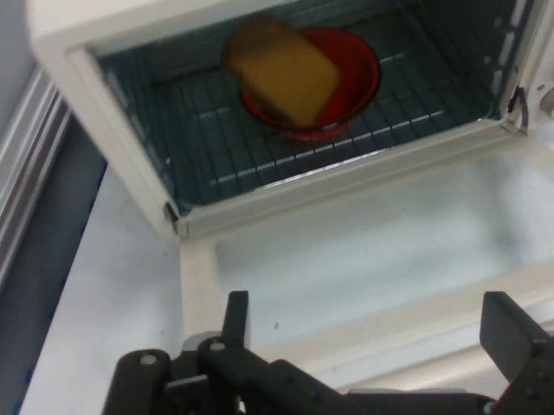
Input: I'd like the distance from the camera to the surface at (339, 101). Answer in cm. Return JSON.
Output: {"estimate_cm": 66.7}
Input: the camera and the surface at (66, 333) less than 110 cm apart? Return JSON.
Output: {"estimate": true}
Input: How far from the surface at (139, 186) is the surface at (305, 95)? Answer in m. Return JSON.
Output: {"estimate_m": 0.253}
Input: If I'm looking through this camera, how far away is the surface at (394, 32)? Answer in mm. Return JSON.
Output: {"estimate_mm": 763}
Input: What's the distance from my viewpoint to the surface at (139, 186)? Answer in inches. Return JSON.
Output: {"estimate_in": 19.5}
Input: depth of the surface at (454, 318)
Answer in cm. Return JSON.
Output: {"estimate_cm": 37.0}
